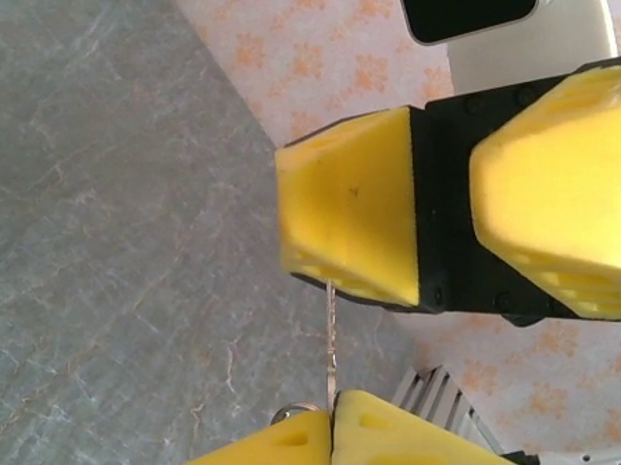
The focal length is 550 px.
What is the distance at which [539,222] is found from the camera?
84 mm

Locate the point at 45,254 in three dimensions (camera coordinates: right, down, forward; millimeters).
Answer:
(-186, 16, 388)

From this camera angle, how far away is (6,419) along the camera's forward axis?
0.311 metres

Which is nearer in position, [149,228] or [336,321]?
[149,228]

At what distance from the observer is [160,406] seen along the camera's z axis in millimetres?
392

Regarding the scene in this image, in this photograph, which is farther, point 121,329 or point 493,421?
point 493,421

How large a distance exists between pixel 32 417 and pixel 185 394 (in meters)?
0.114

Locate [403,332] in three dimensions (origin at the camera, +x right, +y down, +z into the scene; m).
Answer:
(0.127, 0.136, 0.745)

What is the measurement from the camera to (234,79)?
81.8 centimetres

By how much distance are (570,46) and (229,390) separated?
1.219ft

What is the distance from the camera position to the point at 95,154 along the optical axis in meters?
0.480

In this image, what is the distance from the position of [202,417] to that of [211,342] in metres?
0.069

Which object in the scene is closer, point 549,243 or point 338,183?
point 549,243

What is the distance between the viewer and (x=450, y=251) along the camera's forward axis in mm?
171

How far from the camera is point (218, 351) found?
18.26 inches

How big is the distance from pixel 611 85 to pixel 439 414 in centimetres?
65.5

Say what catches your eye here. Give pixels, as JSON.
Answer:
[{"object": "key ring", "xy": [291, 414]}]

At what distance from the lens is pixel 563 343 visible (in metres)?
0.695
